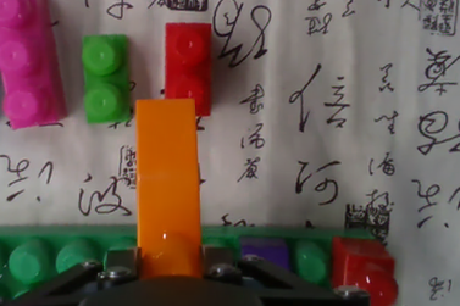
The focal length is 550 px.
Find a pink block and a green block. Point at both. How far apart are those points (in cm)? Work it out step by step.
Pink block: at (17, 4), depth ≈ 34.5 cm
Green block: at (104, 53), depth ≈ 36.6 cm
Difference across the image ≈ 5.8 cm
Depth difference = 36.6 - 34.5 = 2.1 cm
Straight-line distance = √(difference across the image² + depth difference²) = √(5.8² + 2.1²) = 6.2 cm
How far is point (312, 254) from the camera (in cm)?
37.1
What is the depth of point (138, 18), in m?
0.403
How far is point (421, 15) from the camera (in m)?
0.404
